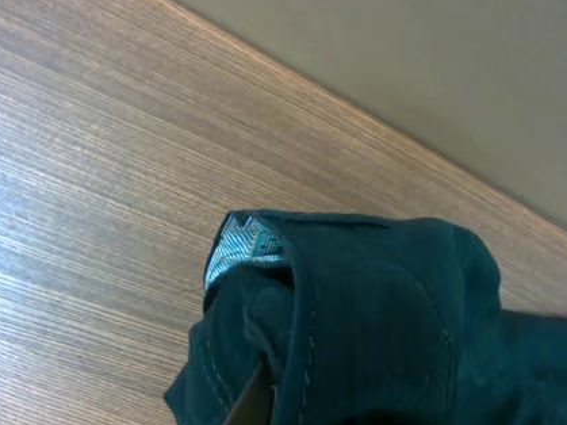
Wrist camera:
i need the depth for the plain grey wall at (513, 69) The plain grey wall at (513, 69) sits about 30.1 centimetres away.
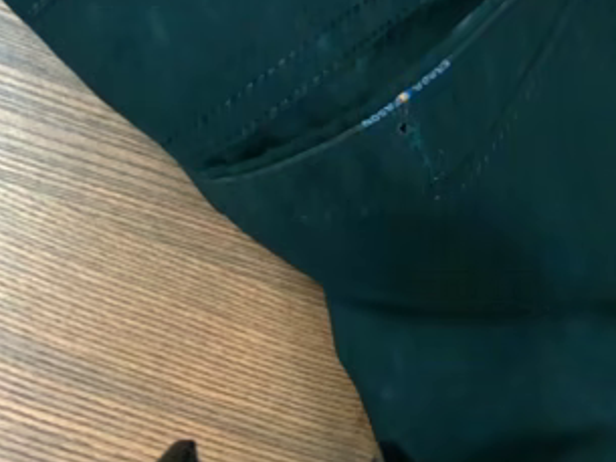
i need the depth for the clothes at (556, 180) The clothes at (556, 180) sits about 16.8 centimetres away.
